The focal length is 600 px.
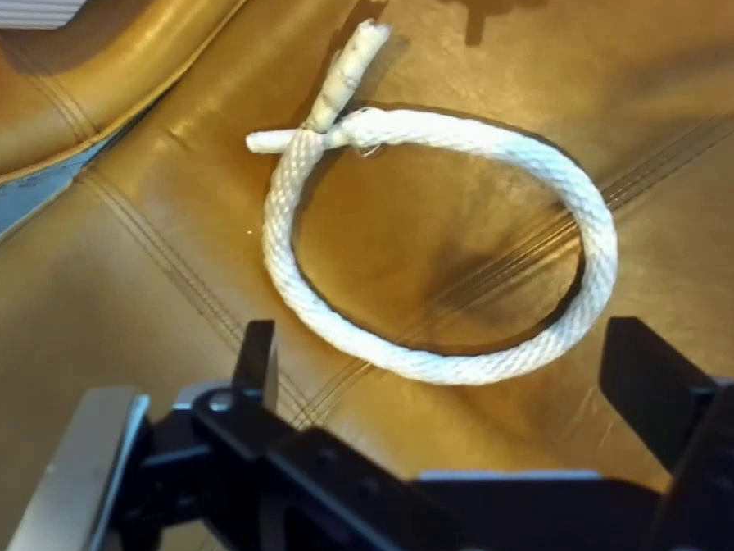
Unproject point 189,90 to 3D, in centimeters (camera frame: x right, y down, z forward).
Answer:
(-10.6, -11.0, 35.3)

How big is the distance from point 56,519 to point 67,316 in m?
0.25

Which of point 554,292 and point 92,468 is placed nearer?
point 92,468

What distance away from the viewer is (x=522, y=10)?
0.32 m

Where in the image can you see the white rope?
(450, 368)

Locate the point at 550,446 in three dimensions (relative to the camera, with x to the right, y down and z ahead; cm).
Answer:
(11.9, 11.1, 39.5)

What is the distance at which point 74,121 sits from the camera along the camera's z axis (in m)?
0.33

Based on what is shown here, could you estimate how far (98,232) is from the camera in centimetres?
33.8

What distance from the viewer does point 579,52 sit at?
32.1cm

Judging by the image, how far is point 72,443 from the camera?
102 mm

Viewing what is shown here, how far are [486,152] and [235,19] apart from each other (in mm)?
160

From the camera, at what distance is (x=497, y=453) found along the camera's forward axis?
0.40m

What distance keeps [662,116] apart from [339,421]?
26.7 centimetres

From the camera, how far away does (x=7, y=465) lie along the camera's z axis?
0.842ft

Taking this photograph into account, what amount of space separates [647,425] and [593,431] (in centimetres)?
26.4

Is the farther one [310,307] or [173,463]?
[310,307]

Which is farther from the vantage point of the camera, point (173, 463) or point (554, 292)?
point (554, 292)

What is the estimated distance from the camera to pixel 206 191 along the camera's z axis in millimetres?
370
